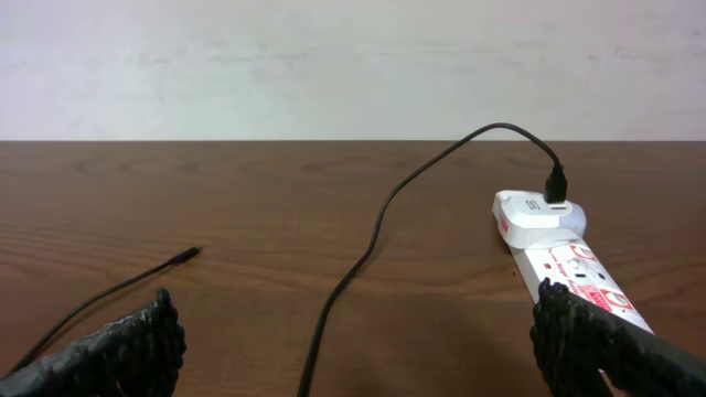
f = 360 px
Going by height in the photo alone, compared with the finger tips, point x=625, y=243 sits higher.
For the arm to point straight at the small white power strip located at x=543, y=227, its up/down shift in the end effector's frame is 83 mm down.
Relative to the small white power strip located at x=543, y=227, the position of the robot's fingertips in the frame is lower.
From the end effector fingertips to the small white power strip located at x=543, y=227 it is 276 mm.
